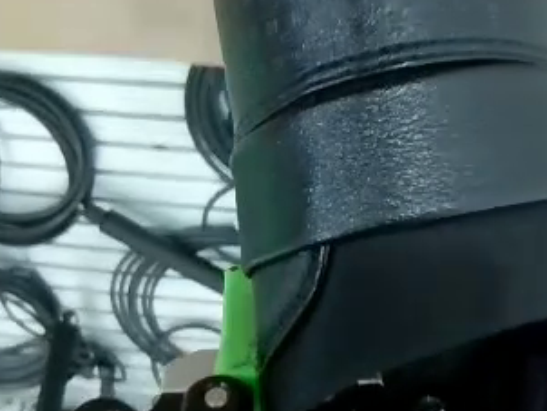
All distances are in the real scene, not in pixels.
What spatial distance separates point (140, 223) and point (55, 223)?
7.7 centimetres

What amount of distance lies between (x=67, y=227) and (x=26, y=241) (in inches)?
1.76

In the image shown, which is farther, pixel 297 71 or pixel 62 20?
pixel 62 20

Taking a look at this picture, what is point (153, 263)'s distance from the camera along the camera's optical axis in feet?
1.986

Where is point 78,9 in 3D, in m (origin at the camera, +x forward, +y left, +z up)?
(0.311, 0.098, 0.098)

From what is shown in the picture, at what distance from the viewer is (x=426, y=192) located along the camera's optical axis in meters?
0.088

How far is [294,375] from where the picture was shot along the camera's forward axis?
0.099 m

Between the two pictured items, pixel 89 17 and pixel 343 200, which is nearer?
pixel 343 200

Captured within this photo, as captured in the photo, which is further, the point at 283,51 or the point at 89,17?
the point at 89,17

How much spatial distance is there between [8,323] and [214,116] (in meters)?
0.347

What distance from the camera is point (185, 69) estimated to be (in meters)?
0.491

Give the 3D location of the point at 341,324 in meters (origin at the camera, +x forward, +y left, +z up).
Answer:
(0.094, -0.010, -0.017)

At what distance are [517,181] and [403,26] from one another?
28 millimetres

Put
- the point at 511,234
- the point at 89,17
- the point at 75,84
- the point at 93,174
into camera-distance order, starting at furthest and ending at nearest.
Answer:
the point at 93,174 → the point at 75,84 → the point at 89,17 → the point at 511,234

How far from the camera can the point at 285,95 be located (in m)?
0.099

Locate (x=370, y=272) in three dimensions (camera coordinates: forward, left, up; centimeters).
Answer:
(9.1, -1.4, -0.9)

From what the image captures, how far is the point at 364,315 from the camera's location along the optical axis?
92mm

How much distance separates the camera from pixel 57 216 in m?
0.555

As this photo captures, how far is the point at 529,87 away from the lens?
91 millimetres

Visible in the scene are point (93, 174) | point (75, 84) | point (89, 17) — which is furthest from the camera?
point (93, 174)

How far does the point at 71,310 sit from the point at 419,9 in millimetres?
628

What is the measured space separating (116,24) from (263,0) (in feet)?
0.770

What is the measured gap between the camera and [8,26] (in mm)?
316
